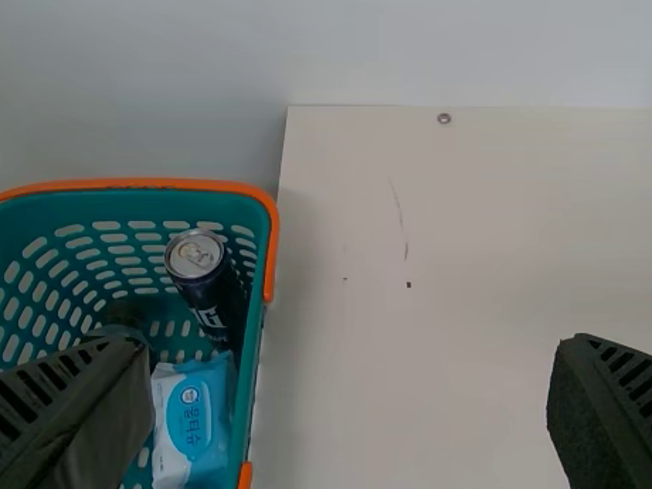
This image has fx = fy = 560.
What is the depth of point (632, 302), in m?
0.50
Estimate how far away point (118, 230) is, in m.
0.54
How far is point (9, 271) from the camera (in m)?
0.49
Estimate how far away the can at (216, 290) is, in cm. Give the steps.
Real size ≈ 5.2 cm
Edge pixels: (189, 305), (240, 279)
Size in pixels = √((240 − 189)² + (305 − 279)²) = 57 px
Depth = focal length × real size ÷ size in pixels = 560 × 5.2 ÷ 57 = 51.1 cm
